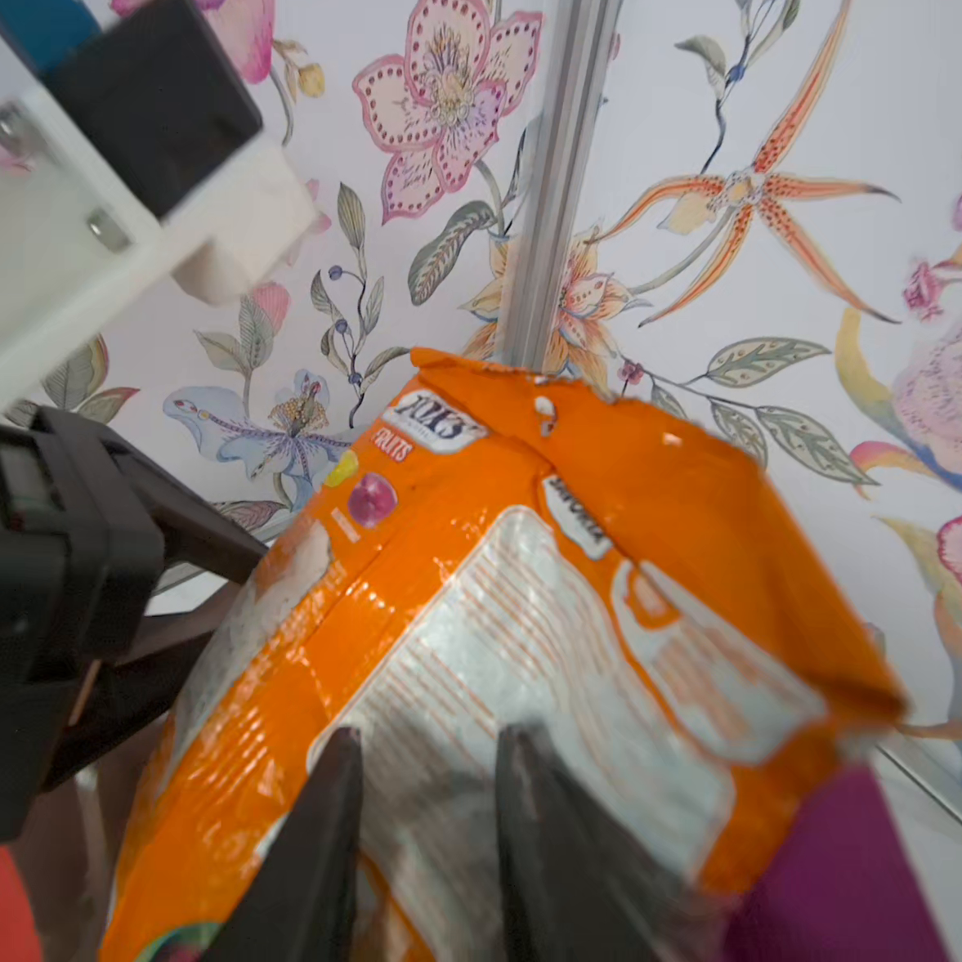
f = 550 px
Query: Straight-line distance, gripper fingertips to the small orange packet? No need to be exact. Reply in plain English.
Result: Distance from the fingertips to the small orange packet: 0.04 m.
